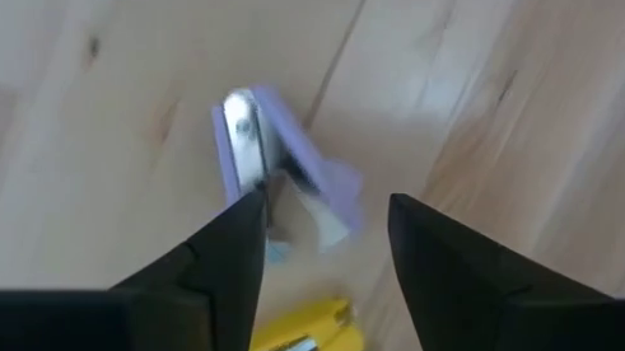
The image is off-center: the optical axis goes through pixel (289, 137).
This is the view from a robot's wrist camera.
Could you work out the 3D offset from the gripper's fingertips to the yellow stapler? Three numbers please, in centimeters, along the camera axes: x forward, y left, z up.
(2.5, 0.3, -4.6)
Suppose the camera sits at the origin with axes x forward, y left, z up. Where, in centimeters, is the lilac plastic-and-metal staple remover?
(13.2, 0.8, -0.2)
